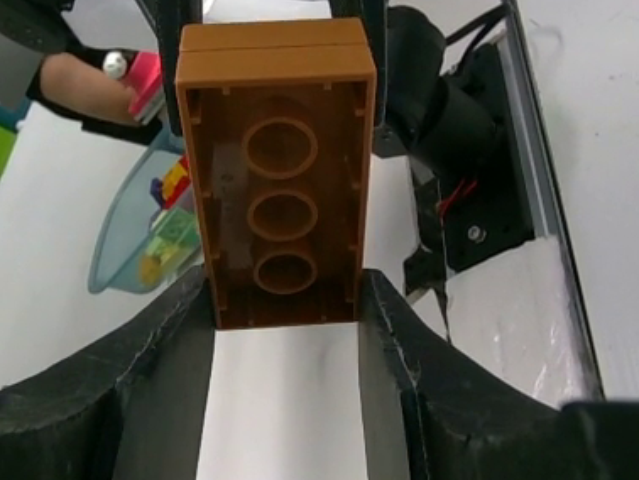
I'd like the distance from the camera to the point at (472,232). (Unit: inches) Leave out the unit. Answer: 18.9
Tell me the distance from the camera to the point at (14,125). (Unit: inches) Leave out the unit. Answer: 96.1
What's the depth of the point at (391,218) in this frame (inches)? Leave out the unit. Answer: 23.3
Check whether the distance from the camera to the point at (247,149) exceeds 2 in. (yes/no) Answer: yes
What's the distance from my viewpoint to the point at (296,92) (inches)? Leave out the unit. Answer: 4.6
Estimate the distance that separates the point at (247,149) and the point at (391,218). (Unit: inches) Leave out the unit. Answer: 18.8
